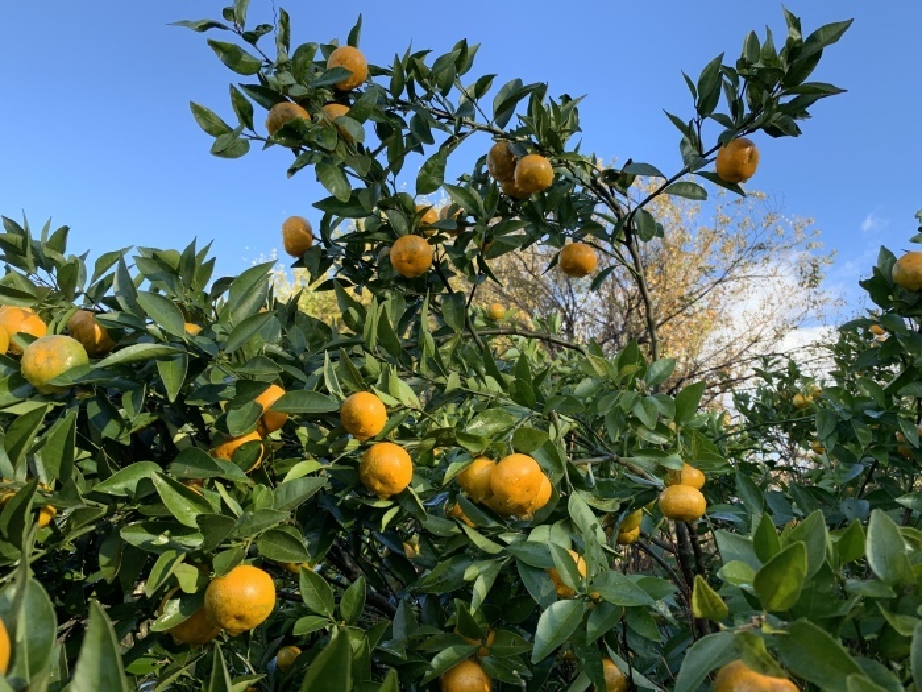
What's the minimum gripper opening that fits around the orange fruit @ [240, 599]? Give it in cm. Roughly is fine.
7 cm
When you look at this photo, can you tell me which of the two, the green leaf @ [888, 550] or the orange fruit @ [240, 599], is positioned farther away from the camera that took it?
The orange fruit is farther.
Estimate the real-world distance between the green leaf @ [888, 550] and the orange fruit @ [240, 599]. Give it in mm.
Around 541 mm, point to point.
